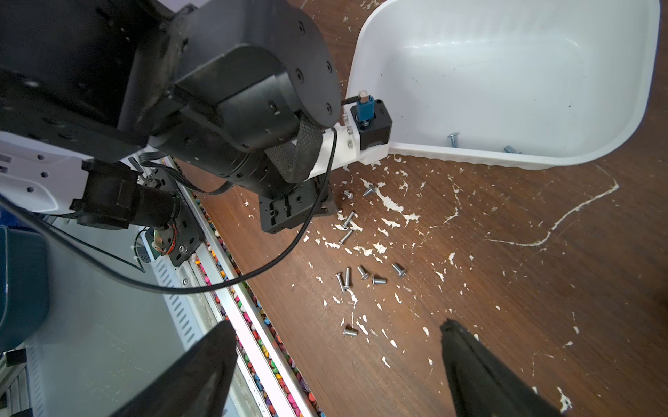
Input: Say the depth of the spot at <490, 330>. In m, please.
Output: around 0.232 m
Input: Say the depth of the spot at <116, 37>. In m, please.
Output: around 0.112 m
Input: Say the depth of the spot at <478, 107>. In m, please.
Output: around 0.278 m
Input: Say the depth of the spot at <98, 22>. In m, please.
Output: around 0.106 m
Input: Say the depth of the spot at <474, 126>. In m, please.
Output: around 0.275 m
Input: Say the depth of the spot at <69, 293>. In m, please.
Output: around 0.486 m
